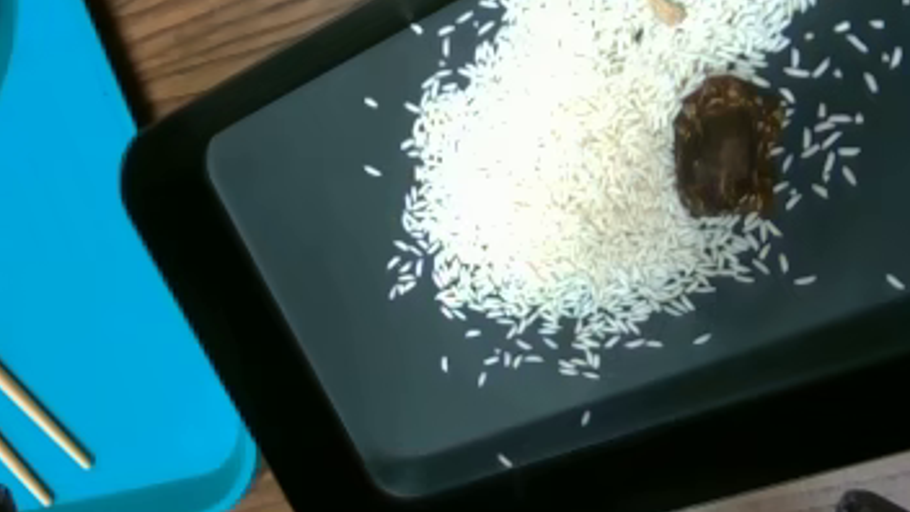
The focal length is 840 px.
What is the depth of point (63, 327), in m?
0.366
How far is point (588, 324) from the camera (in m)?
0.296
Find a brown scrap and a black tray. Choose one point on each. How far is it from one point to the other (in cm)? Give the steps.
Brown scrap: pixel (727, 125), depth ≈ 26.0 cm
Black tray: pixel (849, 371), depth ≈ 27.4 cm
Difference in the image plane ≈ 9.1 cm
Depth difference = 27.4 - 26.0 = 1.4 cm
Total distance = sqrt(difference in the image plane^2 + depth difference^2) = sqrt(9.1^2 + 1.4^2) = 9.2 cm
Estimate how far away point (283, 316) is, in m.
0.331
